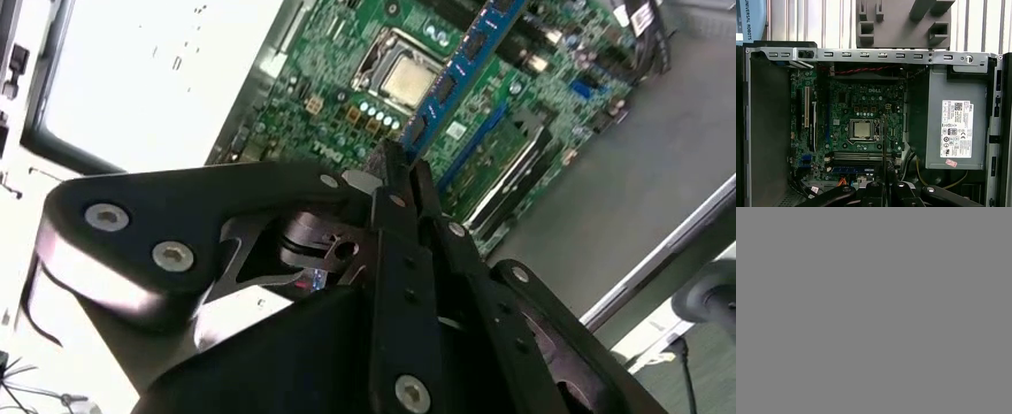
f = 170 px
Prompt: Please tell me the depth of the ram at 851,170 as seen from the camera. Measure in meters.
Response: Approx. 0.355 metres

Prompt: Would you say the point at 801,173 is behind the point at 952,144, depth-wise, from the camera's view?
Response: Yep

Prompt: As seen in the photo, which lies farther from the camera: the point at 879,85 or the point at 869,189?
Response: The point at 879,85

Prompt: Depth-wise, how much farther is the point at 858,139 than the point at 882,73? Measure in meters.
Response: Approx. 0.145 metres

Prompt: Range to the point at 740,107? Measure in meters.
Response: Approx. 0.214 metres

